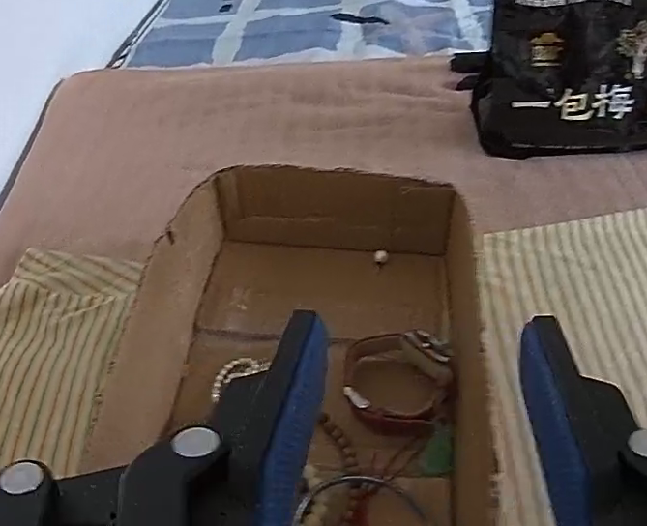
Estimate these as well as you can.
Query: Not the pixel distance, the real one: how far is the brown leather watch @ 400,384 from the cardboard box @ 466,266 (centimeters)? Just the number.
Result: 7.6
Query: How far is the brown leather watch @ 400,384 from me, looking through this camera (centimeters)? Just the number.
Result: 32.5
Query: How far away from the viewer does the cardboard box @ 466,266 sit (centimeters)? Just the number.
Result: 32.9
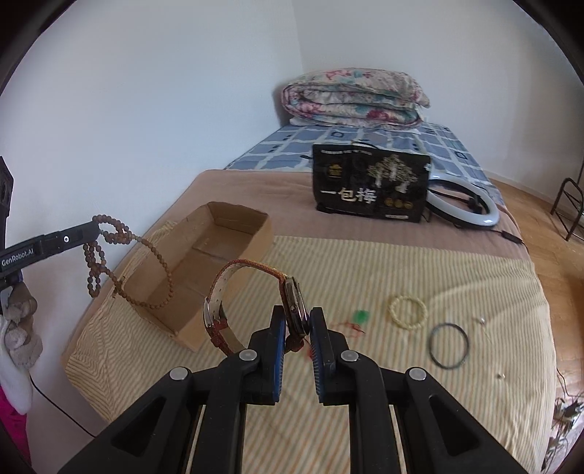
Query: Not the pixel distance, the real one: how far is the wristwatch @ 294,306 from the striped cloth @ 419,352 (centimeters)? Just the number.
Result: 24.1
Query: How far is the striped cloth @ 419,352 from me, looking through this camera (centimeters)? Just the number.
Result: 24.5
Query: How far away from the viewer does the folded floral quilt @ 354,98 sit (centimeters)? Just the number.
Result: 87.8
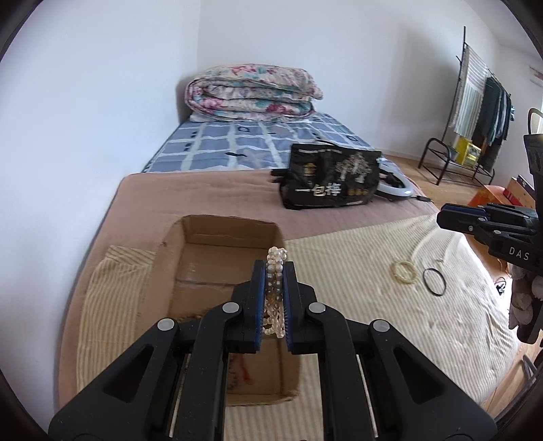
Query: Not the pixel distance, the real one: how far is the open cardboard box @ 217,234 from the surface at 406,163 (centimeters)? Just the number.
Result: 209.3
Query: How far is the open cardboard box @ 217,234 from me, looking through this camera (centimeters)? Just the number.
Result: 34.0
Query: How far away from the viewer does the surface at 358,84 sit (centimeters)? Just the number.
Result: 138.5
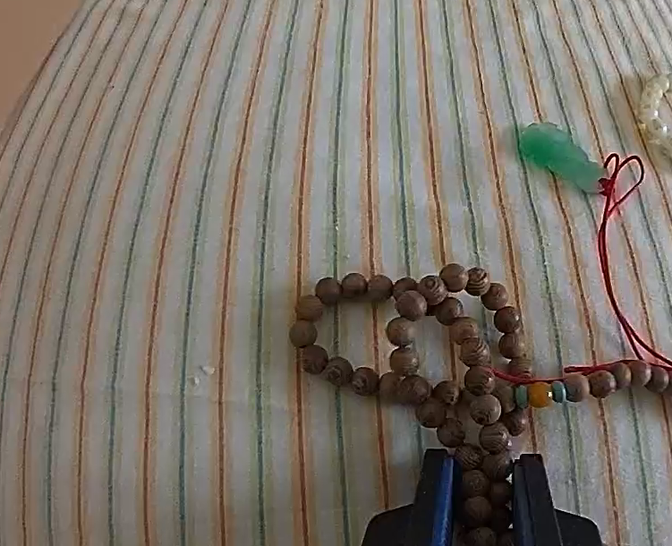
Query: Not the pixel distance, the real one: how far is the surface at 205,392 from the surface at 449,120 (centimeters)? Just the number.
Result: 10.7
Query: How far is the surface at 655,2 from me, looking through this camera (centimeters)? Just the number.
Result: 20.7
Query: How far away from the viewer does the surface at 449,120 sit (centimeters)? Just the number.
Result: 16.6
